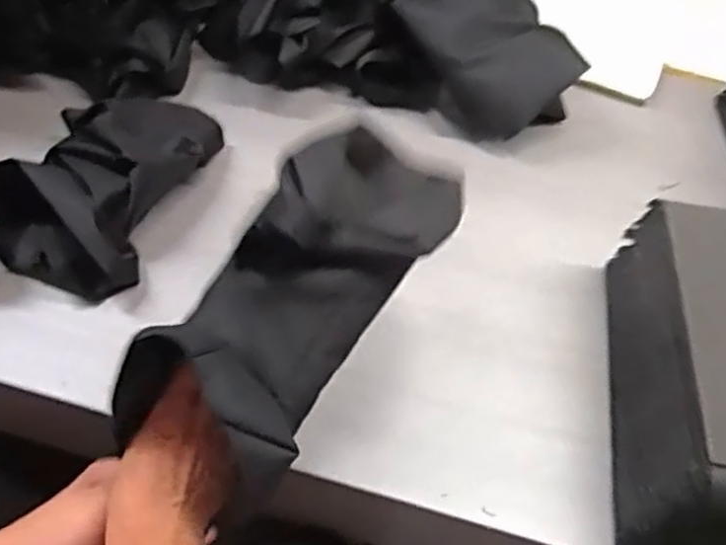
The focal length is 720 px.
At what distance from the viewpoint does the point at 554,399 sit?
0.604 meters

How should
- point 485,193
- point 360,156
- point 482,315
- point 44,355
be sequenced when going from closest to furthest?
point 360,156
point 44,355
point 482,315
point 485,193

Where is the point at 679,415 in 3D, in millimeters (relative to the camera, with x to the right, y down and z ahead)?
(214, 96, 499)

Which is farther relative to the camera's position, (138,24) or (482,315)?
(138,24)

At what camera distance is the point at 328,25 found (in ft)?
2.577

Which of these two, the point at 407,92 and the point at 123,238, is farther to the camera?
the point at 407,92

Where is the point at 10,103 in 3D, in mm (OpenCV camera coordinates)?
(-376, -181, 756)

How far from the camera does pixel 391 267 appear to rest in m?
0.455

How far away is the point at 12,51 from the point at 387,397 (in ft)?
1.695

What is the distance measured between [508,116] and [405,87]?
0.388 ft

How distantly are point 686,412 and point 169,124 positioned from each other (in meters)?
0.500

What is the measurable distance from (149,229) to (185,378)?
27.5 cm

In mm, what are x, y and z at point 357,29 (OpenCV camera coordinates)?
(-6, -260, 773)

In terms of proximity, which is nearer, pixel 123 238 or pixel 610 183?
pixel 123 238

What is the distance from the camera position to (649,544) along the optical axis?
50.5cm

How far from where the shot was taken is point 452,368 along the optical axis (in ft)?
2.015

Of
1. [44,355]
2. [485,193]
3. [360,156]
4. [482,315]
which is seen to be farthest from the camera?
[485,193]

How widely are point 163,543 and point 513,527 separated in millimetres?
258

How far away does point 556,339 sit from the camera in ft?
2.096

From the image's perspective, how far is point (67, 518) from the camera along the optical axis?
0.449 metres

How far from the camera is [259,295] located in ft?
1.456

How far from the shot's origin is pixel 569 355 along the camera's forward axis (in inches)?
24.79

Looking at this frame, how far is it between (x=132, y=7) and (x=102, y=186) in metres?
0.235
